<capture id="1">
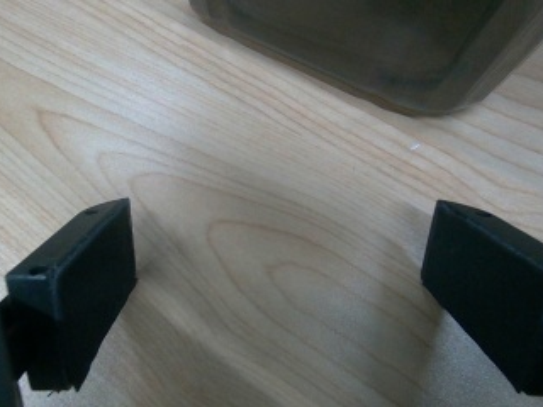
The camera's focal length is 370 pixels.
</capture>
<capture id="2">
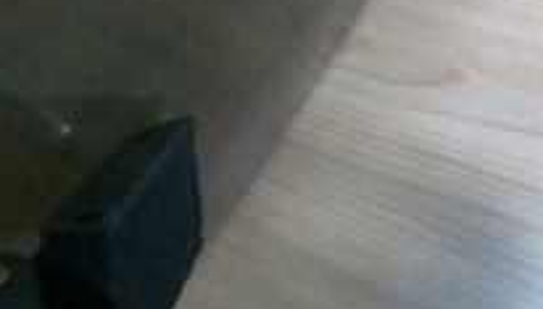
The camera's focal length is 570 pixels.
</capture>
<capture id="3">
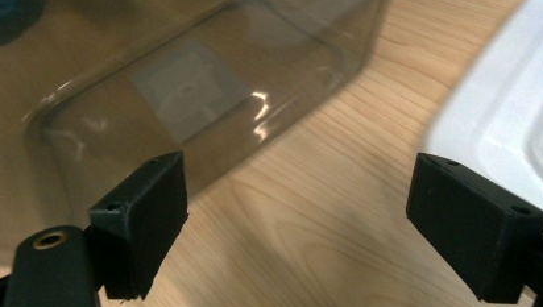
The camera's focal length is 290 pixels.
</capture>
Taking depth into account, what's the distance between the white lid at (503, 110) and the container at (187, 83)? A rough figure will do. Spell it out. Seventeen centimetres.
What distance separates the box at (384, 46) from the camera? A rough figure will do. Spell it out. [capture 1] Twelve centimetres.
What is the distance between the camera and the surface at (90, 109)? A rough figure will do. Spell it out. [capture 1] Twelve centimetres.
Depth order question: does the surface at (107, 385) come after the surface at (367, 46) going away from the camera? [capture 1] No.
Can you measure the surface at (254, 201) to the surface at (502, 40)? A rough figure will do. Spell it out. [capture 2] Ten centimetres.
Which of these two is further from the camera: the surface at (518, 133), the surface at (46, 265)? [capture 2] The surface at (518, 133).
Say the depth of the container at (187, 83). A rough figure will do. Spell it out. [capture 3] Eighteen centimetres.
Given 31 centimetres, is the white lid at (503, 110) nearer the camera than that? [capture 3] Yes.
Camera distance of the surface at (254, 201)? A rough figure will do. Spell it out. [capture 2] Sixteen centimetres.
